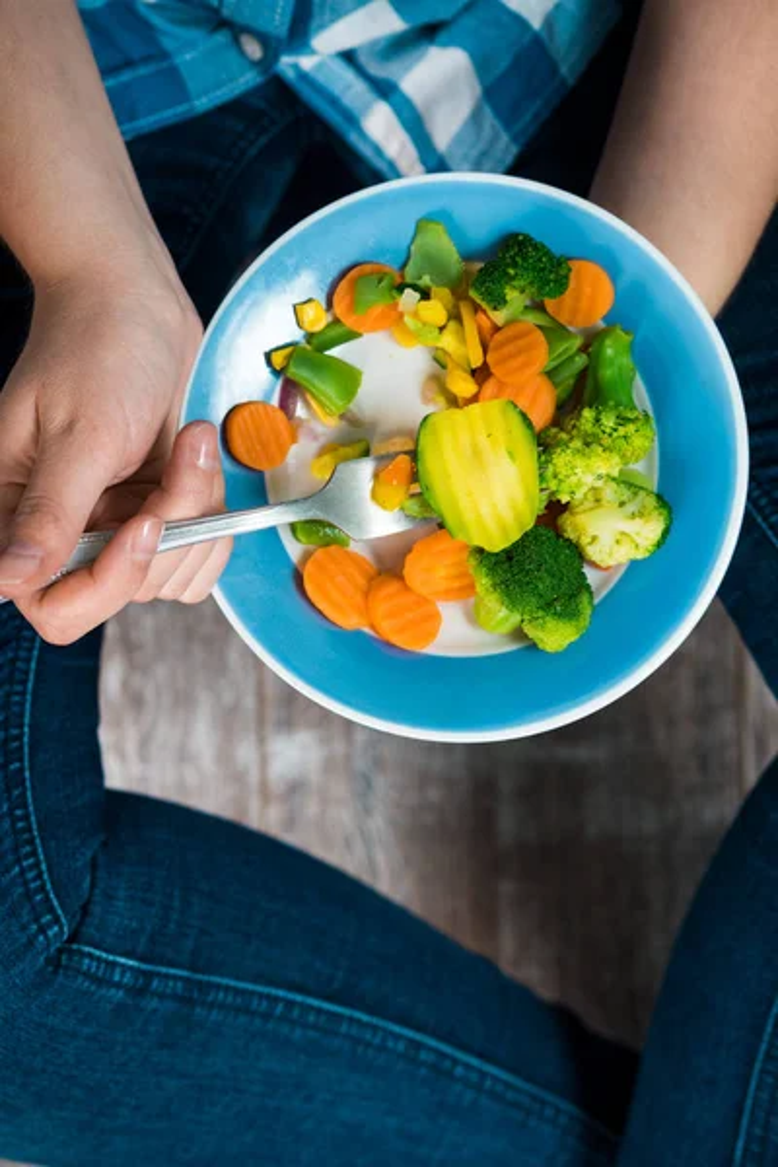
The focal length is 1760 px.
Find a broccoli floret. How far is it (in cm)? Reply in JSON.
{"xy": [533, 590], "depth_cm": 60.3}
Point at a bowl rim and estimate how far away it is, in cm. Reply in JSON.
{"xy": [726, 541], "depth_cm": 61.7}
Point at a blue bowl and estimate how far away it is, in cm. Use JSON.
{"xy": [683, 467], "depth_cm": 63.0}
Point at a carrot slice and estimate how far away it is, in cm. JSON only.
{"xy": [339, 586], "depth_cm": 63.3}
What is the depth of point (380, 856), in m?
0.881
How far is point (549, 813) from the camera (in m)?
0.873
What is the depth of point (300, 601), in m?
0.642
